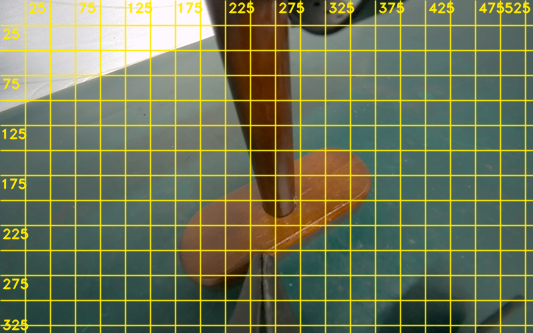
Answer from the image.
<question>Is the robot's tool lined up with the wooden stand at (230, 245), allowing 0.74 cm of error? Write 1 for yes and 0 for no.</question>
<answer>0</answer>
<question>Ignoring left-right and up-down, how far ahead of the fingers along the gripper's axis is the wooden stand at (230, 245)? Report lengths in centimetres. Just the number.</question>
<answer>0.9</answer>
